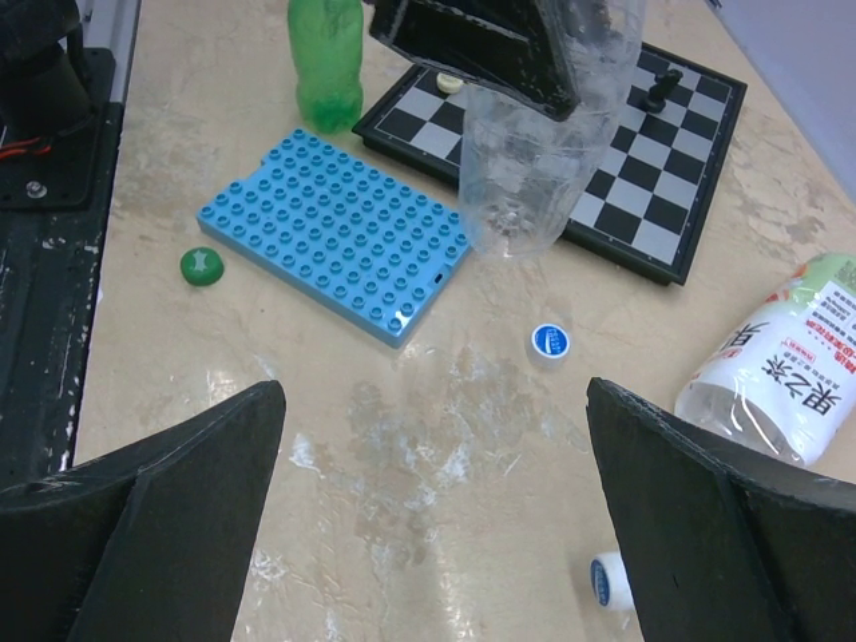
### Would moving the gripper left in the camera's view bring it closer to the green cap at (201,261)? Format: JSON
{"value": "yes"}

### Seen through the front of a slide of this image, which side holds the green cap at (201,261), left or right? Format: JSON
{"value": "left"}

